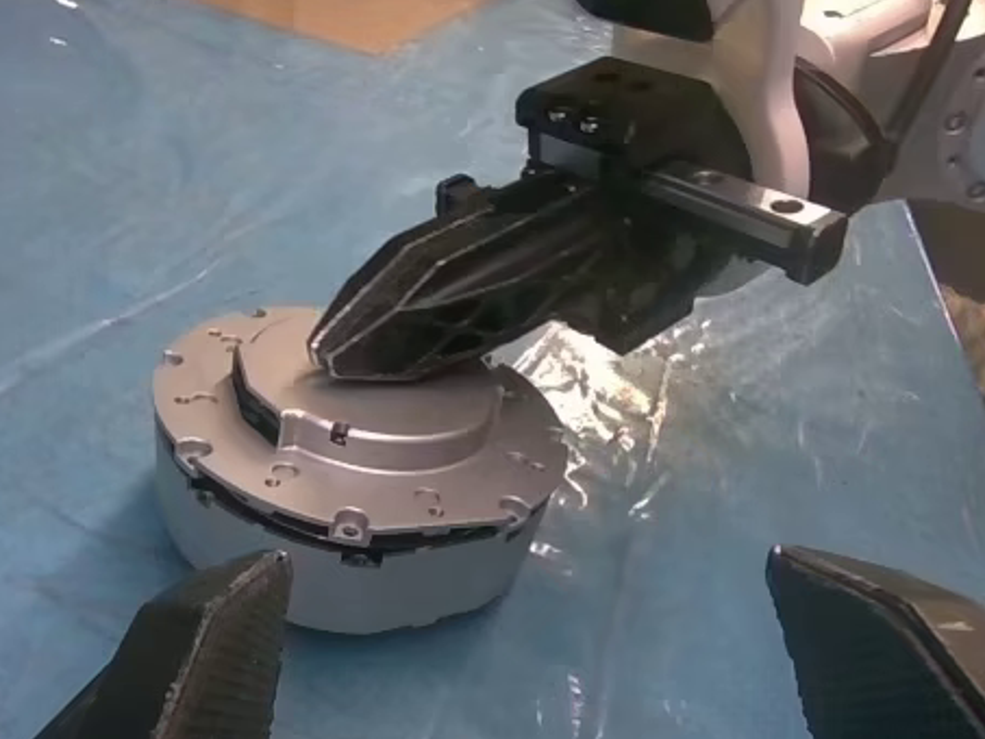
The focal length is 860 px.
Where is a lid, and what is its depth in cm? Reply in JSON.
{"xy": [357, 437], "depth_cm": 17.1}
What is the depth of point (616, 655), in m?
0.20
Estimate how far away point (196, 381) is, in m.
0.19
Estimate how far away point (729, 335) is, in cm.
33.7
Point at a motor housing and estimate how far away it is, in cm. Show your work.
Location: (325, 566)
Edges: (155, 422), (533, 534)
Size in pixels = √((533 − 155)² + (534 − 422)²) = 394 px
Physical size ≈ 8.3 cm
Distance from the camera = focal length × physical size ÷ size in pixels = 860 × 8.3 ÷ 394 = 18.1 cm
